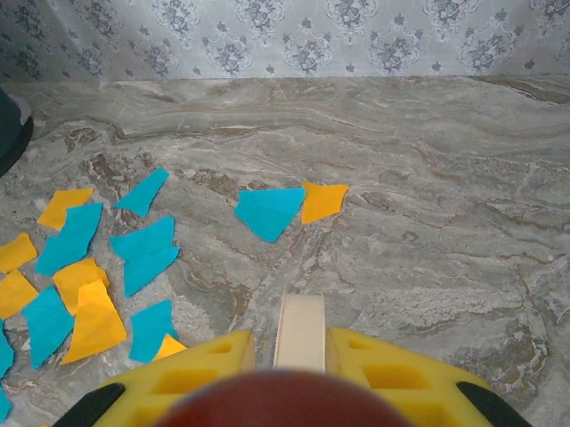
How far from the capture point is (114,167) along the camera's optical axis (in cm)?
45.2

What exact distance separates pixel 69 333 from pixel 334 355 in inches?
13.44

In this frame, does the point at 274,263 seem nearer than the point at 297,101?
Yes

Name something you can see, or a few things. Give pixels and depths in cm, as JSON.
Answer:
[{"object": "cream brush", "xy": [300, 332], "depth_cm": 9.1}, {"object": "scraps", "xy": [268, 213], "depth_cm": 38.1}]

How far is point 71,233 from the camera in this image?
395 mm

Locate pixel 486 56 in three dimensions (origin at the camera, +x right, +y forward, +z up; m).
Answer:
(0.263, 0.451, 0.206)

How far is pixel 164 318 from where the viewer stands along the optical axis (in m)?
0.326

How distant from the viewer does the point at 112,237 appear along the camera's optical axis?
38.7cm

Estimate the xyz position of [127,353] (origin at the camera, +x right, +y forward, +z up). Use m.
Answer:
(-0.143, 0.311, -0.126)

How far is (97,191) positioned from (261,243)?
22.8 centimetres

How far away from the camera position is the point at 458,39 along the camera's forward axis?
1.442 ft

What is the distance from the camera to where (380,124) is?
0.441 metres

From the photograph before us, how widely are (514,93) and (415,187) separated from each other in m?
0.209

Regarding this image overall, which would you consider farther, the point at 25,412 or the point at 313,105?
the point at 313,105

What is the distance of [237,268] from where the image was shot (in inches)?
13.68

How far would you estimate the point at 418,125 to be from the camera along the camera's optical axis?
16.96 inches

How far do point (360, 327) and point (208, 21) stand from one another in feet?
1.413

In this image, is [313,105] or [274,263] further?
[313,105]
